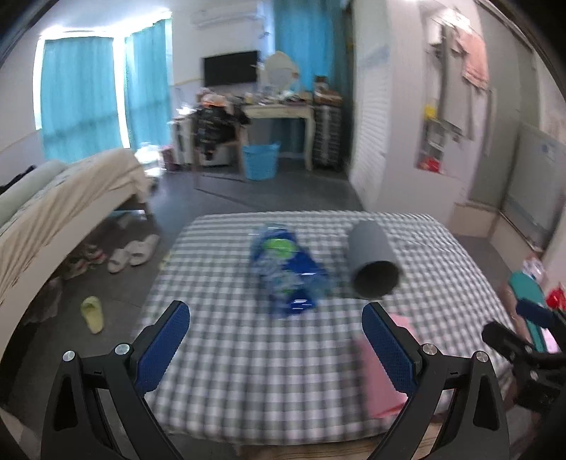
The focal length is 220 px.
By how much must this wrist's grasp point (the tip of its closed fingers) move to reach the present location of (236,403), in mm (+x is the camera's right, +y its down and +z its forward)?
(-37, 120, 35)

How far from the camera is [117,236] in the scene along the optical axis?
131.3 centimetres

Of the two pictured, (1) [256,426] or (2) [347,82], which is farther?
(2) [347,82]

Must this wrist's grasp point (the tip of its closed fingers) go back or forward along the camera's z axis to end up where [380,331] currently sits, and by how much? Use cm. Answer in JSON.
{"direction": "back", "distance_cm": 4.5}

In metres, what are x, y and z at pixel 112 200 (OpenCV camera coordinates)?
(-1.055, -0.271, 1.107)

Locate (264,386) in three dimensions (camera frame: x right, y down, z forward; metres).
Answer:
(-0.011, 0.143, 0.181)

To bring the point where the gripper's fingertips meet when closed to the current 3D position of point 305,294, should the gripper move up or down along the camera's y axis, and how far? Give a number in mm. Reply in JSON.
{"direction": "down", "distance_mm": 22}

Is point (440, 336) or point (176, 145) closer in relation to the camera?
point (440, 336)

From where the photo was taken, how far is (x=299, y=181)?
78.07 inches

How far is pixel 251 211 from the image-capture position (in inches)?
60.65

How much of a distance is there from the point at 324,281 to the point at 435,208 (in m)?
1.363

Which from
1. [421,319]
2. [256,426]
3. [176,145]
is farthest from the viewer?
[176,145]

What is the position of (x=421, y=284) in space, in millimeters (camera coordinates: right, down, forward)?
(229, 65, 280)

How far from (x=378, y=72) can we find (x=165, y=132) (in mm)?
2907

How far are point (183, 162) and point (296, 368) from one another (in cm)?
278.2

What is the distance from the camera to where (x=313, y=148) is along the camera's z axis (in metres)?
2.151

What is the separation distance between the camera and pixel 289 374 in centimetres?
19.3

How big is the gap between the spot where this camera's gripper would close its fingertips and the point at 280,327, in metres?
0.127

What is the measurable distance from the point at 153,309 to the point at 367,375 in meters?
0.276

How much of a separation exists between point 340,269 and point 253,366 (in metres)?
0.188

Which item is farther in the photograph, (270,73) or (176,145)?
(176,145)

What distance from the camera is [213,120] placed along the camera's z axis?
1.399 metres

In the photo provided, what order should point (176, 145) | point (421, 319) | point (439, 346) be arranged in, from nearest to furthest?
point (439, 346) < point (421, 319) < point (176, 145)

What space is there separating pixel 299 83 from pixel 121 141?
2.782 meters

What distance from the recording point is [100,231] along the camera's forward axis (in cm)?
138.3

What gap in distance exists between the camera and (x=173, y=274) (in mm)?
309

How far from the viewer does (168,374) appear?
7.22 inches
